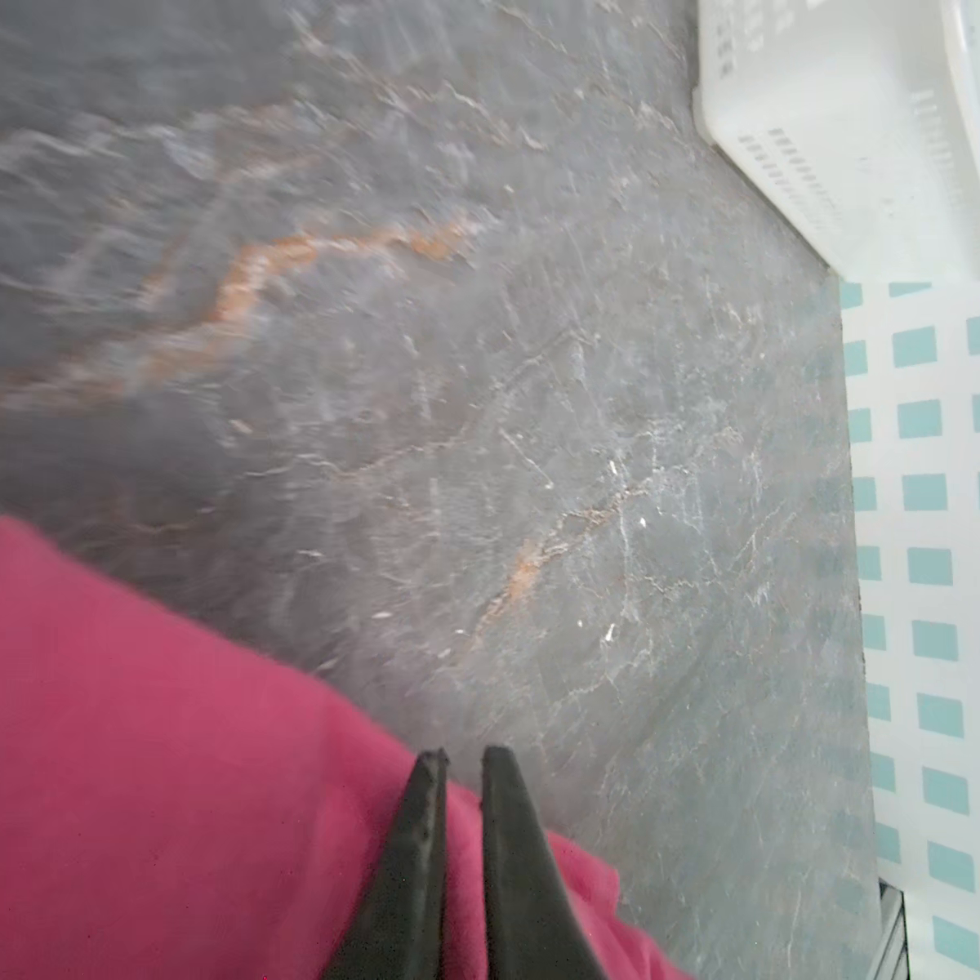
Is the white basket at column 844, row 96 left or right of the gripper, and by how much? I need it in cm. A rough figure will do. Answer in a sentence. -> The off-center distance of the white basket at column 844, row 96 from the gripper centerline is 17 centimeters right.
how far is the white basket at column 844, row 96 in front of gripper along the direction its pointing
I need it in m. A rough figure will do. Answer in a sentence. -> Along where the gripper points, the separation between its tips and the white basket at column 844, row 96 is 0.22 meters.
